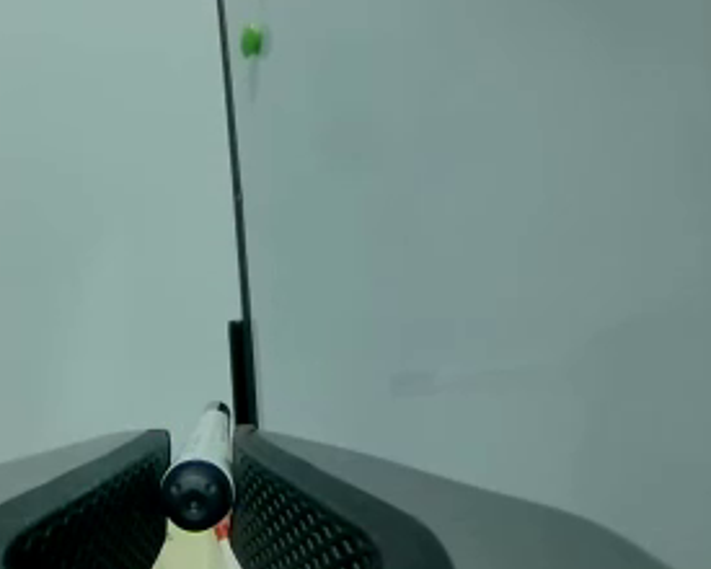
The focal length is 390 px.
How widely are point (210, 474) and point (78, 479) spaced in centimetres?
3.4

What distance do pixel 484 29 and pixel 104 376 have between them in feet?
2.54

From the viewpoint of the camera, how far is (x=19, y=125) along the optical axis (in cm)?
54.0

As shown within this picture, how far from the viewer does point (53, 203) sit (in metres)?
0.58

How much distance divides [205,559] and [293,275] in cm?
26.7

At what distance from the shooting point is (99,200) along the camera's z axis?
0.63 meters

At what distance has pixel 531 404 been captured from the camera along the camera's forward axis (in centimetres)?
10.9

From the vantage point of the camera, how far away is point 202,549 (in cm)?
30.1

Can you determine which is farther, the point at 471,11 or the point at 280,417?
the point at 280,417

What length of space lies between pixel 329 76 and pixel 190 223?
25.07 inches

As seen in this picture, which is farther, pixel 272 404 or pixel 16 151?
pixel 16 151

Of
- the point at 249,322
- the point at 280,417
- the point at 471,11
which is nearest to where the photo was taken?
the point at 471,11

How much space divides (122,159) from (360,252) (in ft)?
2.32

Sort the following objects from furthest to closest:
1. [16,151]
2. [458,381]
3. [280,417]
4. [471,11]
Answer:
[16,151] → [280,417] → [458,381] → [471,11]

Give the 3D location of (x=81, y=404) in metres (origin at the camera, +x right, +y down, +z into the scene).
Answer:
(-0.495, 0.250, 0.606)

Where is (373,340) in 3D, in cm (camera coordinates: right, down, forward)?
(0.8, 2.4, 17.5)

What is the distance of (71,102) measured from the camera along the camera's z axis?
0.60 metres

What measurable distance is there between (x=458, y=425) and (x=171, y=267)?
0.70 metres

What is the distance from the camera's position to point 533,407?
0.357 ft

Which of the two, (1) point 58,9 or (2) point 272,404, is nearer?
(2) point 272,404

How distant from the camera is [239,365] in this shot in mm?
354

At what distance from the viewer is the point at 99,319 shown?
24.83 inches

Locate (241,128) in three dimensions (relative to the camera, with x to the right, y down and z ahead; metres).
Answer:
(-0.097, -0.143, 0.326)
